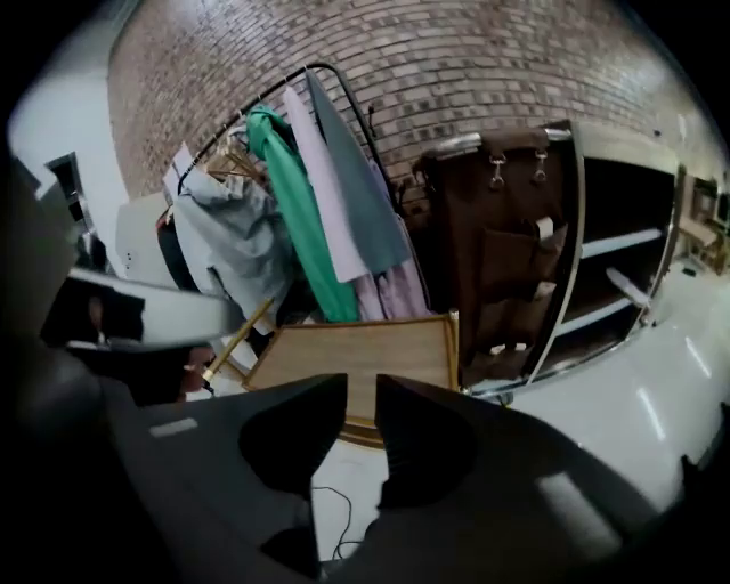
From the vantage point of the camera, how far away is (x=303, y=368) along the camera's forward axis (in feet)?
1.580

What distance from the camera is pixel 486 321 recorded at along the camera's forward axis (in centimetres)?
42.8

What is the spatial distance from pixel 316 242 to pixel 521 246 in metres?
0.480

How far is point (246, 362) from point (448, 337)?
4.065ft

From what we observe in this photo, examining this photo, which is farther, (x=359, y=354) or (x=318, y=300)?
(x=318, y=300)

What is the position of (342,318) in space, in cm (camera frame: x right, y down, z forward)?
(-7.5, 9.5, 57.3)

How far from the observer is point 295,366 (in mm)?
499

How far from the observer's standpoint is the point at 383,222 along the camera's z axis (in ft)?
1.170

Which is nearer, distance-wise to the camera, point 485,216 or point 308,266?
point 485,216

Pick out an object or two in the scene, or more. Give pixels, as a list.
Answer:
- dark open shelf [600,276]

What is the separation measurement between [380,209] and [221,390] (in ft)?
7.072

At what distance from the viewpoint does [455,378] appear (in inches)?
11.90

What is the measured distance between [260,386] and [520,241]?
2.595 ft

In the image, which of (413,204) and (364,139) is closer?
(364,139)

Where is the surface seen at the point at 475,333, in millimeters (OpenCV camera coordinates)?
(340, 133, 472)

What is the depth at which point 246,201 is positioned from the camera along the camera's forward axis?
2.172ft

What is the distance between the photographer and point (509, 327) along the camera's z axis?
0.426 metres

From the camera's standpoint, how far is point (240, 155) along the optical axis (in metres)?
0.613
